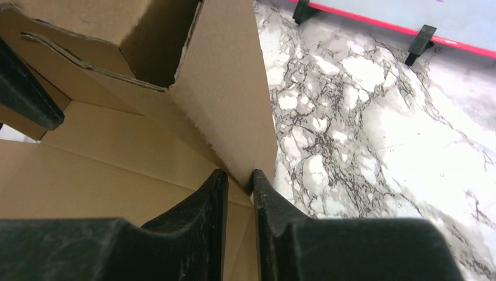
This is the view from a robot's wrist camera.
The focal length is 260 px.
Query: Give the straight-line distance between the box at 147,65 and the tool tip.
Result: 3.8 in
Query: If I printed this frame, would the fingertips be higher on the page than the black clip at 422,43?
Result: no
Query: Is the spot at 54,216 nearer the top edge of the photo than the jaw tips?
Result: no
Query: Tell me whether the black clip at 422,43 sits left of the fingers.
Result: no
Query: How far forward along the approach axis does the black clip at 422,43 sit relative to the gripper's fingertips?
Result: 6.7 in
